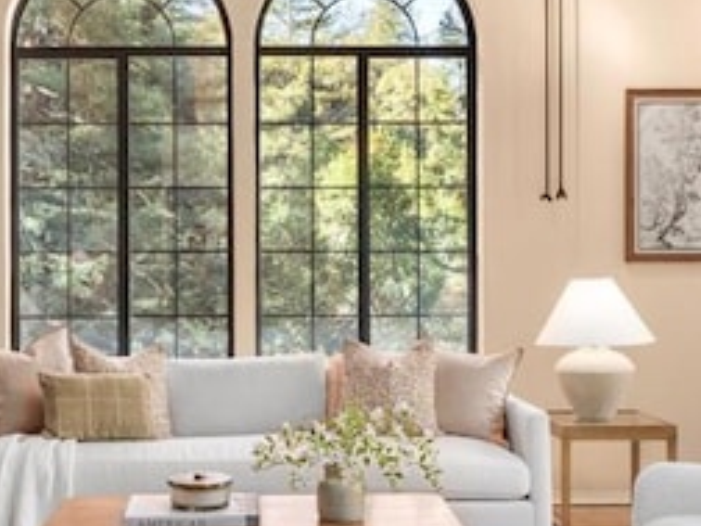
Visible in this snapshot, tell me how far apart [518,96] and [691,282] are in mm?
1287

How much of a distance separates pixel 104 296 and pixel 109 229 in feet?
1.14

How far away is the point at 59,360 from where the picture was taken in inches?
212

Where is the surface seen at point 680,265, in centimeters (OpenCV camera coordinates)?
(166, 1, 665)

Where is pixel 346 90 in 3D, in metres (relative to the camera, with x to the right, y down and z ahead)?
(-0.03, -0.90, 6.67)

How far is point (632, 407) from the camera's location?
259 inches

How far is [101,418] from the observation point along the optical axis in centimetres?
512

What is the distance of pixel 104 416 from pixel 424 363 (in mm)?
1364

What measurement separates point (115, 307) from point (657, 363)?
2.79m

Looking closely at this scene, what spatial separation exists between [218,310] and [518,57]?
6.59 feet

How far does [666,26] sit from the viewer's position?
262 inches

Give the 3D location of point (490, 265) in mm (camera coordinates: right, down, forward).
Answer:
(706, 14, 6572)

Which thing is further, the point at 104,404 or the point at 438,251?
the point at 438,251

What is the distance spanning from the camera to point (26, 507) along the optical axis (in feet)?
15.8

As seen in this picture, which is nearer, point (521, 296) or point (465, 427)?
point (465, 427)

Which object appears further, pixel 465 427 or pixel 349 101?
pixel 349 101

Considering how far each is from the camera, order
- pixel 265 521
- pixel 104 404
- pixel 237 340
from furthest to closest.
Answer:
pixel 237 340 → pixel 104 404 → pixel 265 521

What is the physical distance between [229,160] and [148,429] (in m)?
1.83

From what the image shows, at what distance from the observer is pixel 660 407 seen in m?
6.63

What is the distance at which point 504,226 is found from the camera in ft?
21.6

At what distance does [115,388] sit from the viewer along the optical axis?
5.15m

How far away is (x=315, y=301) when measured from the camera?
21.8 ft

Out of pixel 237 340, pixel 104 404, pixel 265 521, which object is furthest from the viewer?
pixel 237 340
